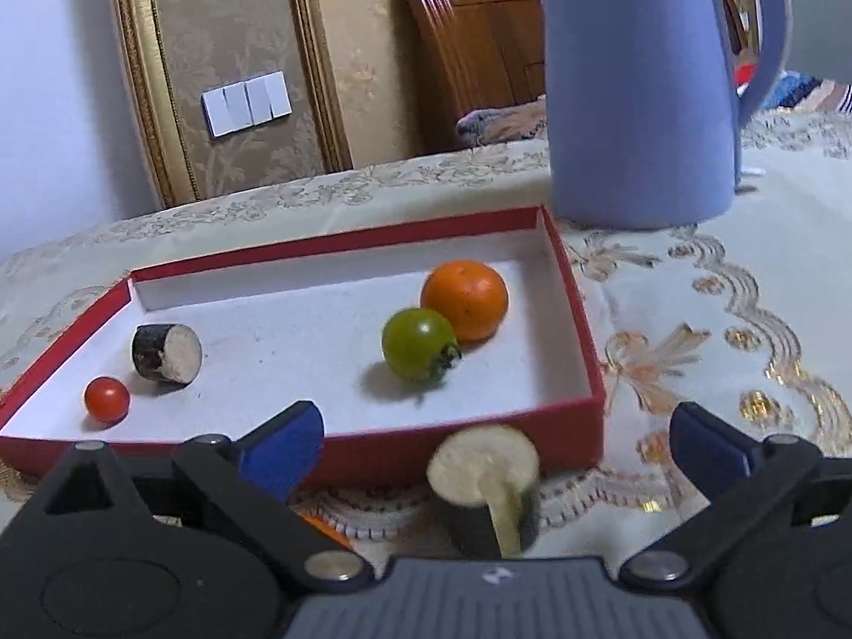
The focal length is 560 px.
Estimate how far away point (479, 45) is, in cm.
126.9
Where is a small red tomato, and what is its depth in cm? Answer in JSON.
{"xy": [105, 399], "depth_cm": 24.2}
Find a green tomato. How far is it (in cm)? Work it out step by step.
Location: (419, 339)
Endpoints: (382, 345), (457, 345)
Size in the image = 457 - 382 = 75 px
Real size ~ 3.5 cm
Distance = focal length * real size / size in the image = 560 * 3.5 / 75 = 26.1 cm
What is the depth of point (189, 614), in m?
0.043
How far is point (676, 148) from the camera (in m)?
0.367
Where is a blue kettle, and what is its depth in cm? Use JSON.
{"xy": [649, 115], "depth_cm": 36.1}
